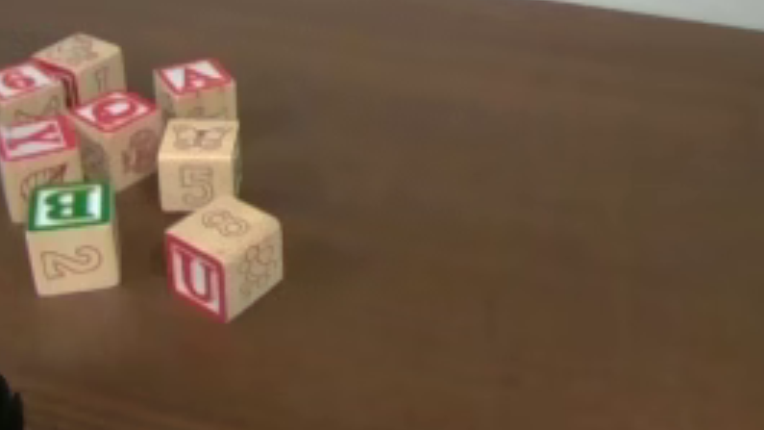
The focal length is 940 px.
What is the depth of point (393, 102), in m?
0.511
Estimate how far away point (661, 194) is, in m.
0.453
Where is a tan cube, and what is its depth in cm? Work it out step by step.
Location: (226, 269)
Edges: (174, 289), (277, 227)
Apparent span = √((277 − 174)² + (289 − 227)²) = 120 px
Actual span ≈ 4.7 cm
Distance from the camera = focal length × actual span ÷ apparent span = 940 × 4.7 ÷ 120 = 36.8 cm
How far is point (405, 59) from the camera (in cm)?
55.9
